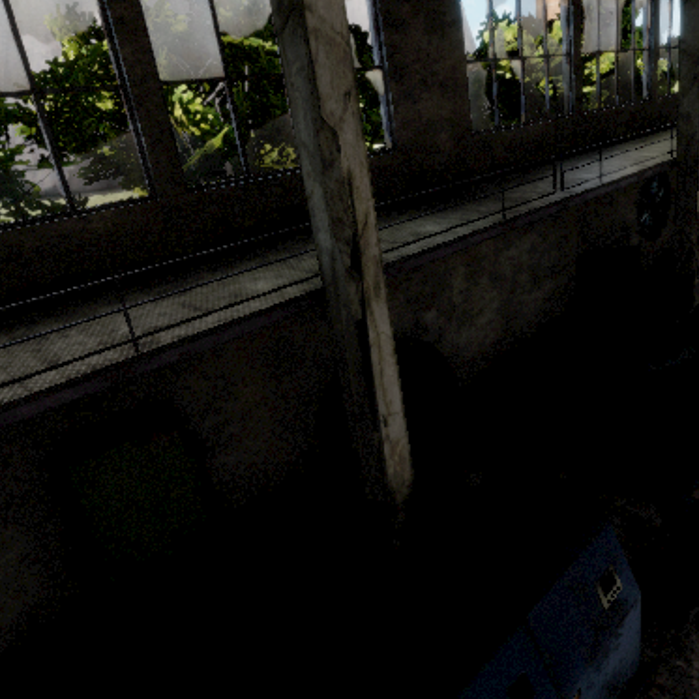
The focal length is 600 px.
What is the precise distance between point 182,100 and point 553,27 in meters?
14.1

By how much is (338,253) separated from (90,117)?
45.6 feet

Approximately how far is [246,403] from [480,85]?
67.2ft

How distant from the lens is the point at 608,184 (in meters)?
9.70

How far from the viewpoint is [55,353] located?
572cm

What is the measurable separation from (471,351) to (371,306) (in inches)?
254

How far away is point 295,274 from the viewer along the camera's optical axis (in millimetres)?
7009

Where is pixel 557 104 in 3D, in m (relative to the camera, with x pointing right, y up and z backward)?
(8.32, 9.81, -22.41)

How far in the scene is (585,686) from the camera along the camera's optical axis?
16.9 feet

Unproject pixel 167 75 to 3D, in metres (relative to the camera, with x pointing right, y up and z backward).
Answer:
(-4.78, 7.44, -16.67)

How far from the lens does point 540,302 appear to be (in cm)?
1351

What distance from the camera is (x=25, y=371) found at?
5389mm

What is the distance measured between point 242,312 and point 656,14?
15.1m

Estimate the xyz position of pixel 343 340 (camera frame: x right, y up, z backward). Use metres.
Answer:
(-0.02, 0.12, -6.39)

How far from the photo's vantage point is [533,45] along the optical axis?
2149 cm

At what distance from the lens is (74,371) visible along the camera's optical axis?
17.1 feet

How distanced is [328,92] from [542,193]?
5.37m

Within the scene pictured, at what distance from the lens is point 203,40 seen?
18.7m
